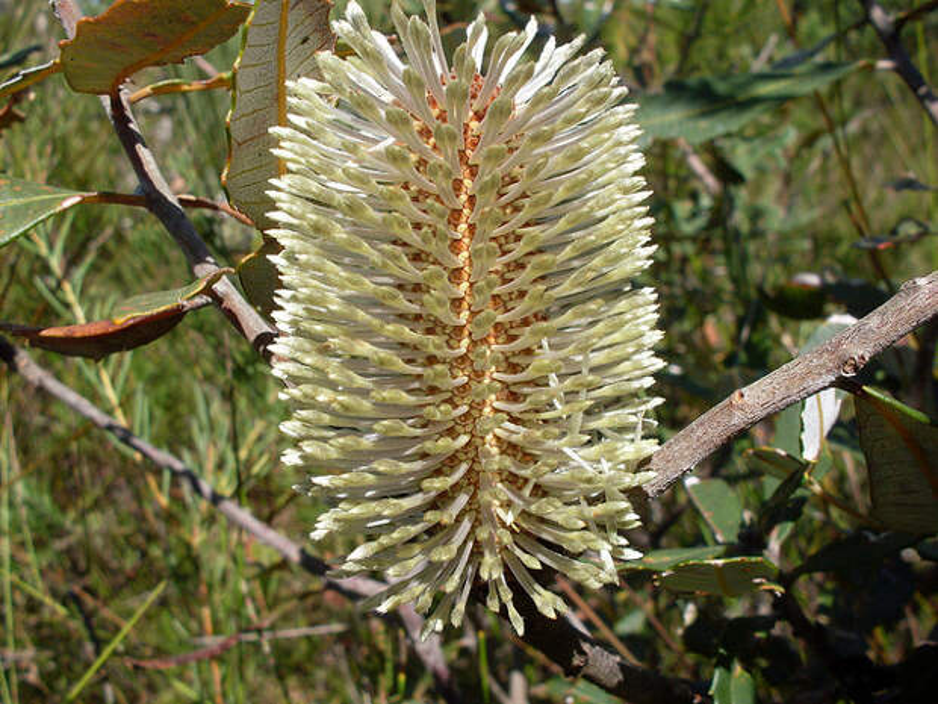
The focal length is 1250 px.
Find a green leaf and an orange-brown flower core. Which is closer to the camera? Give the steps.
Green leaf: at (728, 100), depth ≈ 33.2 cm
Orange-brown flower core: at (474, 308), depth ≈ 21.9 cm
Depths: 21.9 < 33.2
Closer to the camera: orange-brown flower core
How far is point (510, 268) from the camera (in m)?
0.226
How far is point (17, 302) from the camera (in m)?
0.434
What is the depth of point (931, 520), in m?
0.239
